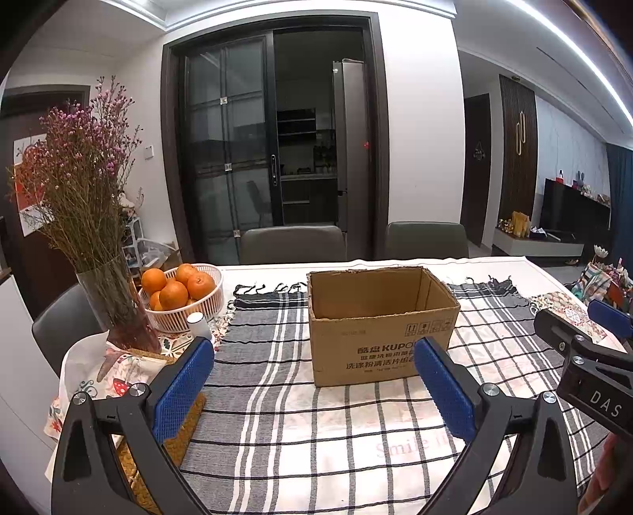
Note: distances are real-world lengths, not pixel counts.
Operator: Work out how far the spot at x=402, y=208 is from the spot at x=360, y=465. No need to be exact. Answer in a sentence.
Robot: The real-world distance between the spot at x=402, y=208 and the spot at x=360, y=465 is approximately 1.57 metres.
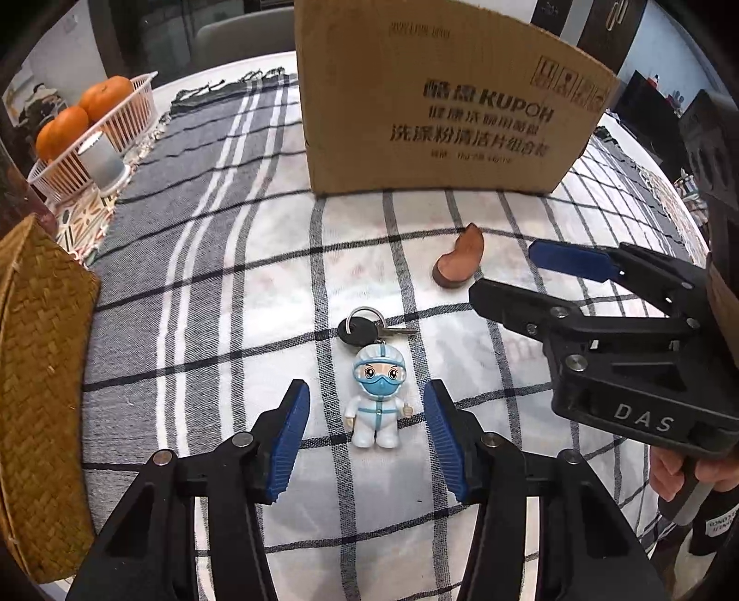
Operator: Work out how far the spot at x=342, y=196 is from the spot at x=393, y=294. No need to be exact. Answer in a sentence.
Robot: The real-world distance between the spot at x=342, y=196 and the spot at x=393, y=294 is approximately 0.09 metres.
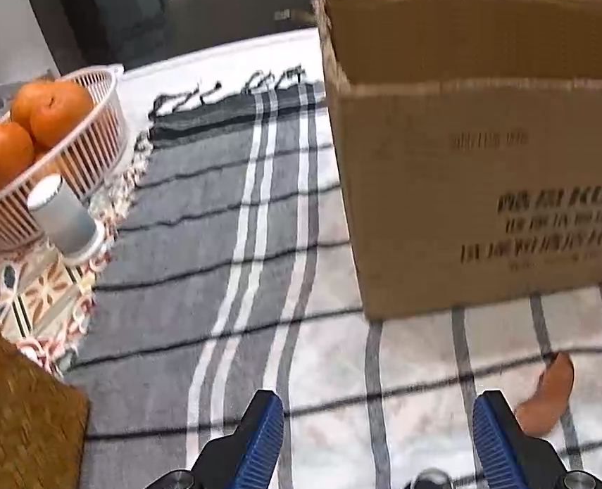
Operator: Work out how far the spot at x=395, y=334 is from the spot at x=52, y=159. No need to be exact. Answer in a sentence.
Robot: The real-world distance between the spot at x=395, y=334 and the spot at x=52, y=159 is approximately 0.34 metres.
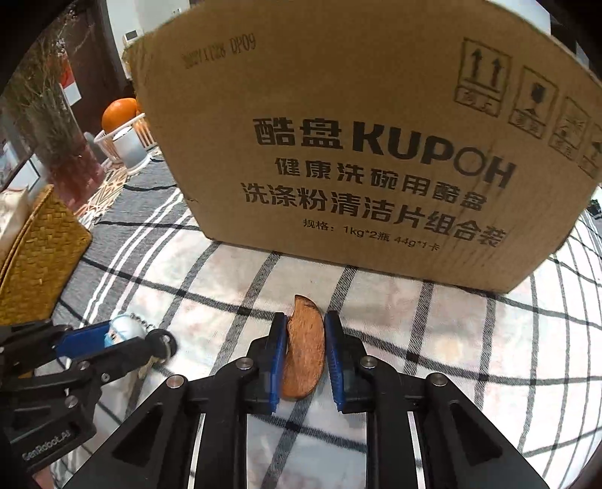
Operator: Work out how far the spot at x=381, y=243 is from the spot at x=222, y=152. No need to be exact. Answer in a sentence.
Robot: The real-world distance between the spot at x=381, y=243 and the spot at x=222, y=152 is approximately 0.09 metres.
